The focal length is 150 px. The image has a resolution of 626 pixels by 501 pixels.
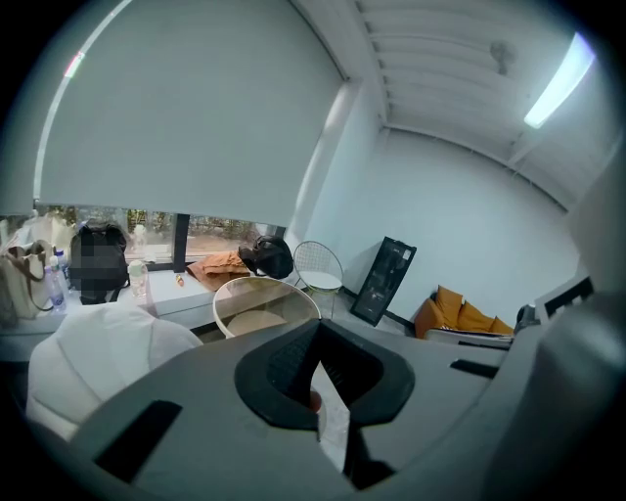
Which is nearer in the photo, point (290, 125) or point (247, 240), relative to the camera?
point (290, 125)

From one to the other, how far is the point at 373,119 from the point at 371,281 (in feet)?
7.059

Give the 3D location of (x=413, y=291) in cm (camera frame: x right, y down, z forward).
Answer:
(135.7, 57.7, 183.4)

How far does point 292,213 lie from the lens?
1.402m

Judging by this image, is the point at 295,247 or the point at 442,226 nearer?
the point at 295,247

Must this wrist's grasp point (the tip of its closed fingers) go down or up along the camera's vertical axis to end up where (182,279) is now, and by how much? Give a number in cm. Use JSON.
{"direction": "down", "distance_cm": 12.0}

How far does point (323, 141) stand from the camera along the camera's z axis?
4.113 feet

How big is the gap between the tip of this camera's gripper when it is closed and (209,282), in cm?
96.1

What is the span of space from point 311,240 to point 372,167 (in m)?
1.556

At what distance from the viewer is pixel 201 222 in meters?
0.951

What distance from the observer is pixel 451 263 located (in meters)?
1.600

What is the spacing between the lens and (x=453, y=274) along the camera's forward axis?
5.208ft

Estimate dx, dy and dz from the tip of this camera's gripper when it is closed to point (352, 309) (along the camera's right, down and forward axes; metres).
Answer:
(0.456, 0.723, 1.712)

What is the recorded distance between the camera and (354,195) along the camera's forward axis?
1969mm

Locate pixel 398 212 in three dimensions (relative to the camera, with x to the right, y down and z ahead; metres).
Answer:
(1.151, -0.531, 1.901)

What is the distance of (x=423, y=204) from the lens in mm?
1741

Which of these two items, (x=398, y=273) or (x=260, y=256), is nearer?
(x=260, y=256)

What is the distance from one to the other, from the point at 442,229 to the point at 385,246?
36.90 inches

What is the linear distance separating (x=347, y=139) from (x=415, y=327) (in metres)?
2.553

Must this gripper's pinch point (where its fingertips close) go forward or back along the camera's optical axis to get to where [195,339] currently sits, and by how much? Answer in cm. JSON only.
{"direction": "forward", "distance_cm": 35.0}

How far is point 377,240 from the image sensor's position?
2.062m

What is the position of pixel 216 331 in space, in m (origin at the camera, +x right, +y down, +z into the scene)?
(-0.741, 0.599, 0.888)

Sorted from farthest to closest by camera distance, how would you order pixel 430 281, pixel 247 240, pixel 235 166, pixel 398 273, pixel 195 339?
1. pixel 430 281
2. pixel 398 273
3. pixel 247 240
4. pixel 235 166
5. pixel 195 339

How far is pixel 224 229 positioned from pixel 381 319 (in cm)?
219.8

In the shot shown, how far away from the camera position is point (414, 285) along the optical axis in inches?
71.91

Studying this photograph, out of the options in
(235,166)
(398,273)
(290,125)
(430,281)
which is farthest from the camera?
(430,281)

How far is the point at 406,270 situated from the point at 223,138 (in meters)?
1.976
